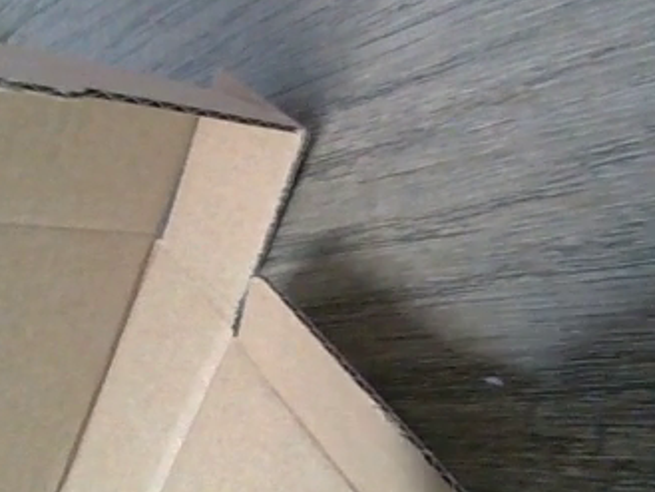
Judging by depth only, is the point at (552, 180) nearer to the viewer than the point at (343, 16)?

yes

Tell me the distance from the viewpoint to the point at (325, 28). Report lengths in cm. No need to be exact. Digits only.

14

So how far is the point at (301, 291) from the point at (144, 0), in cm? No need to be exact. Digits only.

9

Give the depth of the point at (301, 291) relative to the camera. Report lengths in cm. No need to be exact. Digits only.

14

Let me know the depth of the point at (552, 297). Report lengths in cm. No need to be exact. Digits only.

10

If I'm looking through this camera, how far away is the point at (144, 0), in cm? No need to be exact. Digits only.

18

